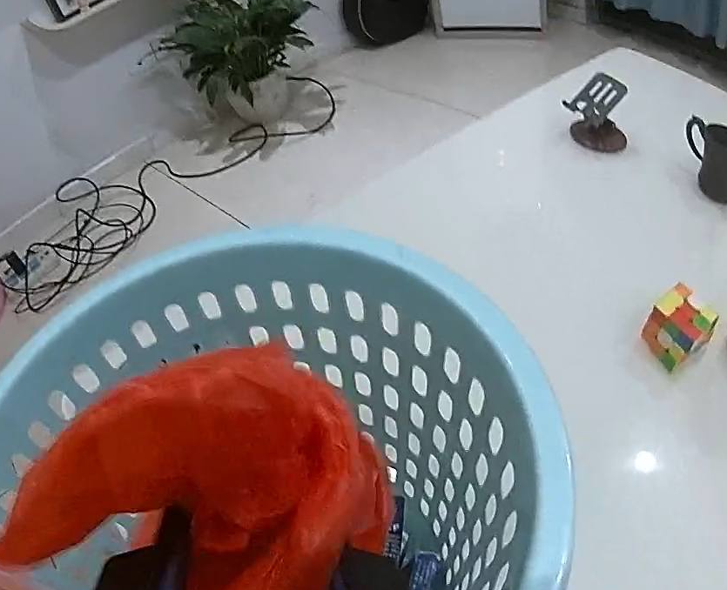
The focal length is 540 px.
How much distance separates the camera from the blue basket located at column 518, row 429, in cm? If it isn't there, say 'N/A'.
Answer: 18.5
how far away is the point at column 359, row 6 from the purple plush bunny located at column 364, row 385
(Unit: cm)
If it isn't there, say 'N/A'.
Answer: N/A
